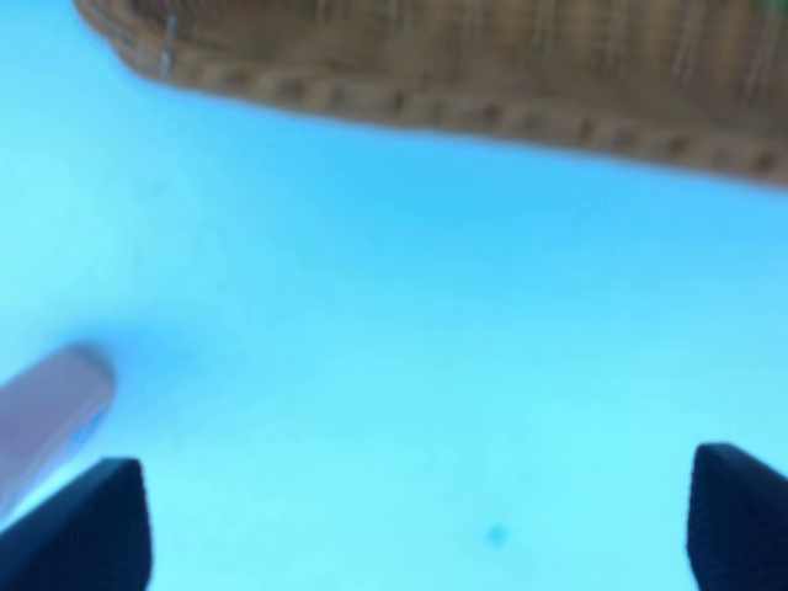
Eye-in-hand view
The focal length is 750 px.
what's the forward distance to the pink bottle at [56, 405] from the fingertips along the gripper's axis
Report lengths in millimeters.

126 millimeters

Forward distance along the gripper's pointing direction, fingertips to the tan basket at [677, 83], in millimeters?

156 millimeters

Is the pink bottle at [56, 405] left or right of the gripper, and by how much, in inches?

left 4.5 inches

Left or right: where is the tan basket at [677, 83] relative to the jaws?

right

